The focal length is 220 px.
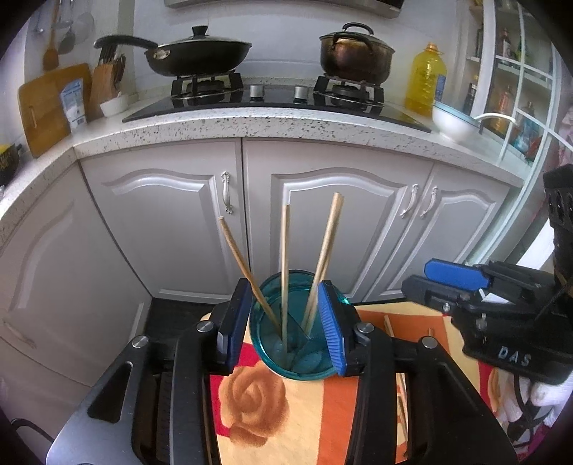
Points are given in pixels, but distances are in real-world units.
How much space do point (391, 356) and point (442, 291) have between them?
2.98 inches

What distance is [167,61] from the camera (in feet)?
1.20

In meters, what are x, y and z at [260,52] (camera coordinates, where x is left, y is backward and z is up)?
(0.092, -0.653, 0.723)

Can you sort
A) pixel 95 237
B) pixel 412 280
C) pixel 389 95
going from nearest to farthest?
pixel 412 280
pixel 95 237
pixel 389 95

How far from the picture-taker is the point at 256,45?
63.1 centimetres

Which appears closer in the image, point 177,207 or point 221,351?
point 221,351

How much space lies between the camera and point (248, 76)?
0.72m

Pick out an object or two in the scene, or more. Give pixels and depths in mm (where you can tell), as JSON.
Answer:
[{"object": "speckled counter", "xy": [287, 125], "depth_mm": 351}, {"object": "teal round holder", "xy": [292, 368]}, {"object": "orange flowered cloth", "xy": [294, 422], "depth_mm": 227}]

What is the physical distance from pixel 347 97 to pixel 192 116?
1.463 feet

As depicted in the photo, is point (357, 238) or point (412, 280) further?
point (357, 238)

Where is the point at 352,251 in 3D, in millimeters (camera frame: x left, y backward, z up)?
(-204, -628, -53)

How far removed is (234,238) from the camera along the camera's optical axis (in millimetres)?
565

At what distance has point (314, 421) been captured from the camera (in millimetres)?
228

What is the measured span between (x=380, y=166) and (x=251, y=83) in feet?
2.11

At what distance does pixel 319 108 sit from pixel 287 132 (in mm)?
115

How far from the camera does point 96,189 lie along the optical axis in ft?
1.39

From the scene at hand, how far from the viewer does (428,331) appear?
1.069 ft

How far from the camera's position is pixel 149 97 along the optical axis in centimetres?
71.3
